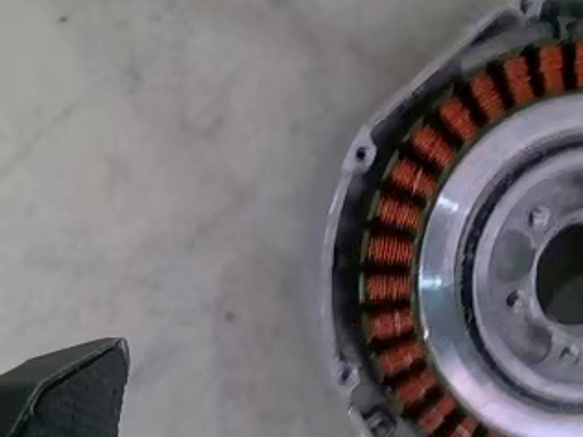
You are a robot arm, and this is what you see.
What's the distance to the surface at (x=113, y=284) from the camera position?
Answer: Approximately 13.4 centimeters
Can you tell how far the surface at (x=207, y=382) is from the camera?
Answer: Approximately 13.7 centimeters
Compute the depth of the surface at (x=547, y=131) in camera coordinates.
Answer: Approximately 13.2 centimeters
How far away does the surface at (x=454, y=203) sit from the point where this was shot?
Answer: Approximately 13.2 centimeters
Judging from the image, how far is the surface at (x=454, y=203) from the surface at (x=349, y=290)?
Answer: Approximately 2.5 centimeters
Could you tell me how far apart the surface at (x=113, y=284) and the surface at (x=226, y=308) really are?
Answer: Approximately 2.1 centimeters
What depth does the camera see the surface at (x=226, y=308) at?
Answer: Approximately 13.7 centimeters
